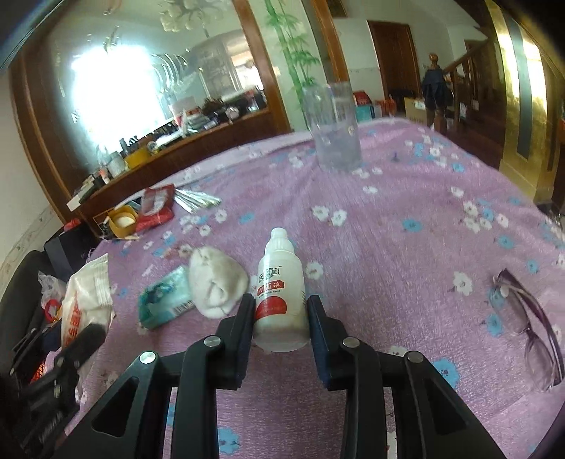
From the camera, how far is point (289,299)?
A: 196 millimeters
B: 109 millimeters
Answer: B
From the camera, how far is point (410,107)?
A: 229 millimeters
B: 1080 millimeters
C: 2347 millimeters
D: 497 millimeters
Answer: C
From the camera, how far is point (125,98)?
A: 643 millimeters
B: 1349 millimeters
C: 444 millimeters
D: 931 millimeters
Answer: A
